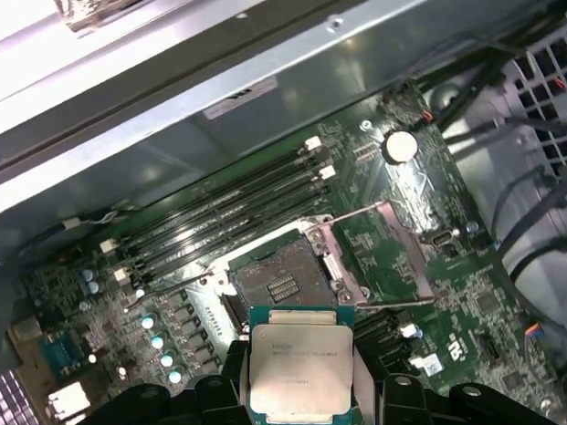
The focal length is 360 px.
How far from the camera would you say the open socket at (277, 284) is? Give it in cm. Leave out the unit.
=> 24.7
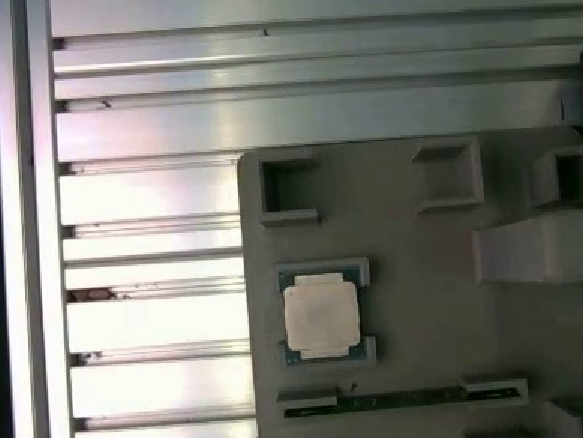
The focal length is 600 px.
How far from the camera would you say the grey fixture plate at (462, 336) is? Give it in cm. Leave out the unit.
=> 35.1
